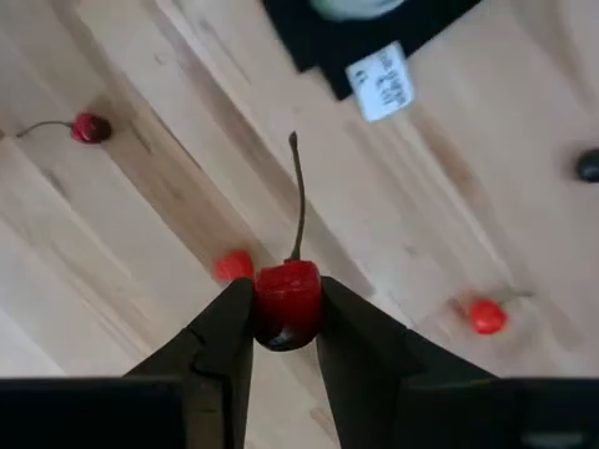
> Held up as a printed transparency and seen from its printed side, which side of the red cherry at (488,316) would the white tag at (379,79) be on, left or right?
left
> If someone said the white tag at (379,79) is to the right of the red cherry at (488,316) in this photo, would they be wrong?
yes
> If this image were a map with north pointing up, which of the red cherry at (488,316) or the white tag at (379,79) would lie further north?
the white tag
